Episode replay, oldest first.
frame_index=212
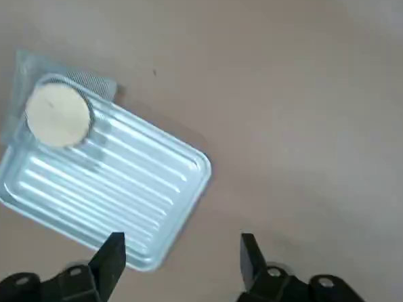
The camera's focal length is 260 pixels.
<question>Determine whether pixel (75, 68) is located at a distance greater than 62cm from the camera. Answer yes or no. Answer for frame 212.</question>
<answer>no</answer>
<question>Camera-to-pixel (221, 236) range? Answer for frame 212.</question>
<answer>38.8cm</answer>
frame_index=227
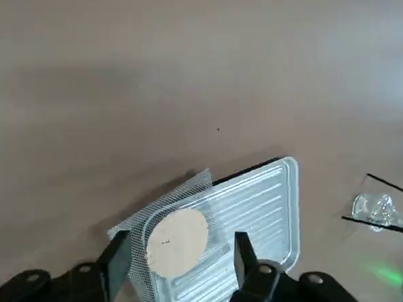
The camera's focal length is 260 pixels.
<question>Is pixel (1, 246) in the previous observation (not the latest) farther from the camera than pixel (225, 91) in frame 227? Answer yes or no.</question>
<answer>yes</answer>
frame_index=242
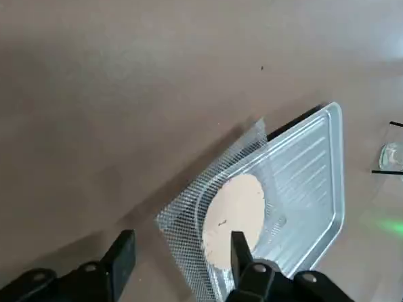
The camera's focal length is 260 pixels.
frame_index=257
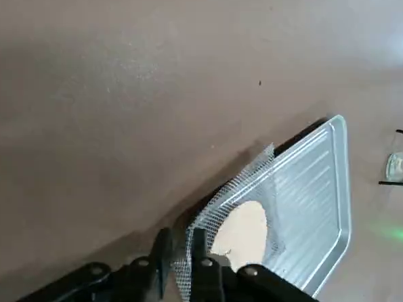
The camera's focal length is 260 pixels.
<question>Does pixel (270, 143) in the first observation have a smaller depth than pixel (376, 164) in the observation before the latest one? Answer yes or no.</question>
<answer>yes</answer>
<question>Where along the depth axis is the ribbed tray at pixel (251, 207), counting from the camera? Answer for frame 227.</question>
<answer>37.2cm</answer>
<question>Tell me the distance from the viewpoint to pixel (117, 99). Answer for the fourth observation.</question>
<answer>14.6cm</answer>
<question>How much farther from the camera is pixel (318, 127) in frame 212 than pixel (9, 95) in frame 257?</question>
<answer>25.4cm</answer>
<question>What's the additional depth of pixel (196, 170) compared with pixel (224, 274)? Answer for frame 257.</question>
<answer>8.6cm</answer>
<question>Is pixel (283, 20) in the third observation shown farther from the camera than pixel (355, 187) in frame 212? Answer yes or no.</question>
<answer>no</answer>
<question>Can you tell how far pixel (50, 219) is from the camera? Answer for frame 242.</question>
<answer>14.0cm</answer>
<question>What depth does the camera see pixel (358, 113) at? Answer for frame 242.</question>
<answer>41.4cm</answer>
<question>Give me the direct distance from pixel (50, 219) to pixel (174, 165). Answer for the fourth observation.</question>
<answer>7.8cm</answer>
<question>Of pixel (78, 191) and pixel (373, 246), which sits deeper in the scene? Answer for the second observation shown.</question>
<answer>pixel (373, 246)</answer>
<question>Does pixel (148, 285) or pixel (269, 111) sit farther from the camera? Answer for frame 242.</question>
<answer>pixel (269, 111)</answer>
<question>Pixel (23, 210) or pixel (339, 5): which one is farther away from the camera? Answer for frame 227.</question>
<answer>pixel (339, 5)</answer>
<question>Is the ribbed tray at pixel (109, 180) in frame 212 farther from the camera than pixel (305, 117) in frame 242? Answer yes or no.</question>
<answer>yes</answer>
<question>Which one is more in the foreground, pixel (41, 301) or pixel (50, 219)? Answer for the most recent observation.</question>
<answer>pixel (41, 301)</answer>
